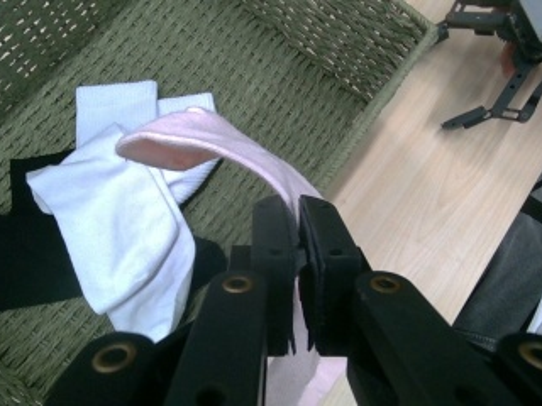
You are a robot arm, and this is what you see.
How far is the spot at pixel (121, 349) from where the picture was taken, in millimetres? 58 mm.
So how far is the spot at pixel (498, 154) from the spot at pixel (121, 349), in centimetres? 42.9 cm.
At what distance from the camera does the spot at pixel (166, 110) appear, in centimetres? 31.9 cm.
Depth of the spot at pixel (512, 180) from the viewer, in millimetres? 388 mm.
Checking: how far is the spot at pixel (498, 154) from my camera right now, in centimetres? 39.0 cm.
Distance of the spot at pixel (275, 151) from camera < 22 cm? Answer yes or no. No.
